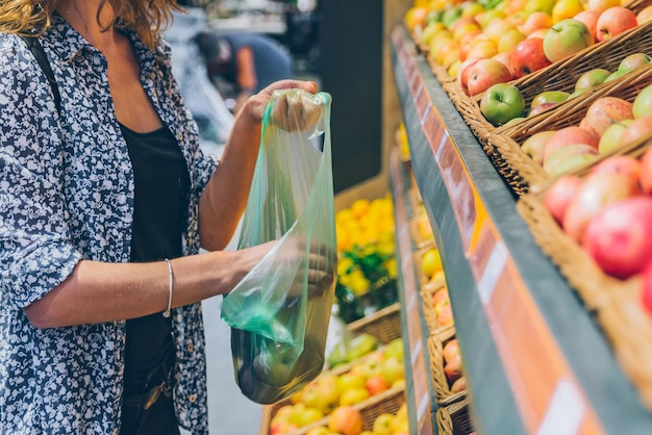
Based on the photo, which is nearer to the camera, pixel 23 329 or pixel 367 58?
pixel 23 329

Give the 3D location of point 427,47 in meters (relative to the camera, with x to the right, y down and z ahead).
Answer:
(0.35, -0.59, 2.24)

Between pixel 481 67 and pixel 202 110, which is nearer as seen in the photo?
pixel 481 67

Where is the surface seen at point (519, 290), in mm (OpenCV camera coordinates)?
(171, 65, 576)

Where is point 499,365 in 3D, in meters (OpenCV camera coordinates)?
(0.16, 0.13, 0.58)

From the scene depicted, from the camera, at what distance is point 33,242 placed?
1.08 metres

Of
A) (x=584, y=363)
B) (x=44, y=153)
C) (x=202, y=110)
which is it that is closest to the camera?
(x=584, y=363)

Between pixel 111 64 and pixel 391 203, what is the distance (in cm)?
246

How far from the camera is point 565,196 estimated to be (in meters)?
0.72

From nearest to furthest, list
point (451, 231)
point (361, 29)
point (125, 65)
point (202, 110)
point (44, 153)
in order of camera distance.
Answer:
point (451, 231), point (44, 153), point (125, 65), point (361, 29), point (202, 110)

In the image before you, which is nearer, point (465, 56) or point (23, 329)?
point (23, 329)

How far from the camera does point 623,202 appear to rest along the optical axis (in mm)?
627

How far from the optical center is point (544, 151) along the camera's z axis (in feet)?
3.34

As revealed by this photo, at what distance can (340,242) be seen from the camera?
349cm

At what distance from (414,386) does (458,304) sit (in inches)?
33.8

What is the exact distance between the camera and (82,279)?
3.64 feet

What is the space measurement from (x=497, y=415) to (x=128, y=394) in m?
1.04

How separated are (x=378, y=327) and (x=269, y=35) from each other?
8.68 metres

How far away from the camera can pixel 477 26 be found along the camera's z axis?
2.20 meters

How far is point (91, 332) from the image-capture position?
1.29 meters

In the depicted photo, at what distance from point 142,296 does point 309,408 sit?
123 centimetres

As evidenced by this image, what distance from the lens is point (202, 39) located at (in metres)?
7.77

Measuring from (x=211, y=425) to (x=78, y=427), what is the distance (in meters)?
1.61
